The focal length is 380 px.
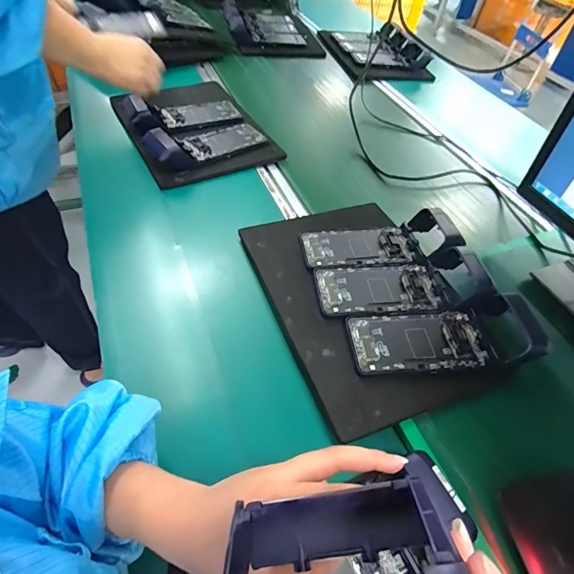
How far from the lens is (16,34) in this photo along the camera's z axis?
0.426m

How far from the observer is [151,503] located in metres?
0.254

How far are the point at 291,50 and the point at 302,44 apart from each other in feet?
0.170

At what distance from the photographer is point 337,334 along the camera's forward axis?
0.460 m

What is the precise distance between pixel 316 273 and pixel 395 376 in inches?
6.68

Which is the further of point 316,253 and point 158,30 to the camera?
point 158,30

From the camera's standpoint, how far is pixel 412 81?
1.119 m

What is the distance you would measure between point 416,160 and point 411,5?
1778 mm

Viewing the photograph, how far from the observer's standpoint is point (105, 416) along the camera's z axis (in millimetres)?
304

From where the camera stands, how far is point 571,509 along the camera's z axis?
1.161 ft

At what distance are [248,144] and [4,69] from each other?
15.08 inches

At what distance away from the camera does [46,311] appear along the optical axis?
0.943 meters

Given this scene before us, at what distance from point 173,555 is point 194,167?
58.8 centimetres

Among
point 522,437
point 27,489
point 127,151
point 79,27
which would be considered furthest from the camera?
point 127,151

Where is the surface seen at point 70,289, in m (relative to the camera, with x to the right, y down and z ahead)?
(-0.526, 0.007, 0.931)

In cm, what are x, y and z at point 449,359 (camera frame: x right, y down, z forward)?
(18.7, 8.4, 44.3)

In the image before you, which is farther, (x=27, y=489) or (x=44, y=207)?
(x=44, y=207)

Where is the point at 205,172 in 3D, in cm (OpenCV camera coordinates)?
(-14.5, -20.4, 68.3)

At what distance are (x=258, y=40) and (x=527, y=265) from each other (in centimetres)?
96.2

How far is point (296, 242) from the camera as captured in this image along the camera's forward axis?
0.561 metres

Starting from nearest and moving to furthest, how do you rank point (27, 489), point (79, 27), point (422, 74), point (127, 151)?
point (27, 489) < point (79, 27) < point (127, 151) < point (422, 74)

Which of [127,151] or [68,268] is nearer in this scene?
[127,151]

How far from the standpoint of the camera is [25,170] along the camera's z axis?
0.673 m
